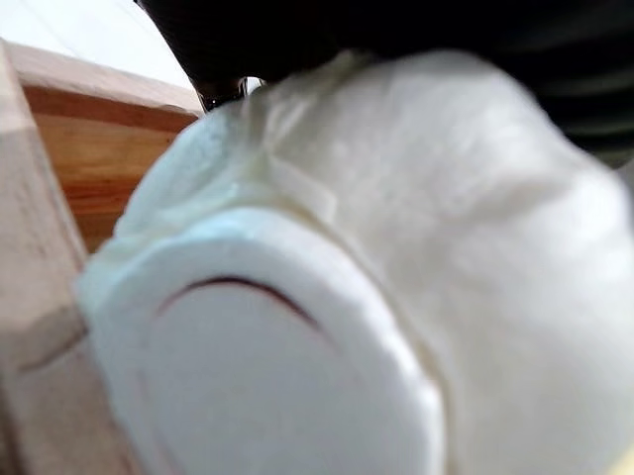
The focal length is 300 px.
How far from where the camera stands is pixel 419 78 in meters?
0.06

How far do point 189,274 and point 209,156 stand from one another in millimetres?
30

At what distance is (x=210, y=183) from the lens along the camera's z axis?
70 mm

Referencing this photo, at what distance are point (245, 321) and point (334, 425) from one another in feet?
0.10

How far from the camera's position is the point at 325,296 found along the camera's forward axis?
5.6cm

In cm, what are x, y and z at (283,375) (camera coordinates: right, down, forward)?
(-1.0, 3.0, 7.1)

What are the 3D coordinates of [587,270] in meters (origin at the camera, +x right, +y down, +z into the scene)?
(0.053, 0.005, 0.060)

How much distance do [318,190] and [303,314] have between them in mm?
28

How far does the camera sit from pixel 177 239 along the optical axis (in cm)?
6.2

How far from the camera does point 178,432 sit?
67mm

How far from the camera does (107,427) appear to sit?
0.08 m

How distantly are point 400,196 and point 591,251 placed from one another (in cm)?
4.3

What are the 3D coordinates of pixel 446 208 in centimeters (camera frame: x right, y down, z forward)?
(2.5, -0.8, 6.2)

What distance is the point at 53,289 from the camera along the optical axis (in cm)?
8.0

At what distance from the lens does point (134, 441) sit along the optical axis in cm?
7.5

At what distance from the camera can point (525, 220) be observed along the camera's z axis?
5.8 centimetres

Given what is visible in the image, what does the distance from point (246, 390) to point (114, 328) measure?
3.2 cm

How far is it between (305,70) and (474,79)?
0.04 m
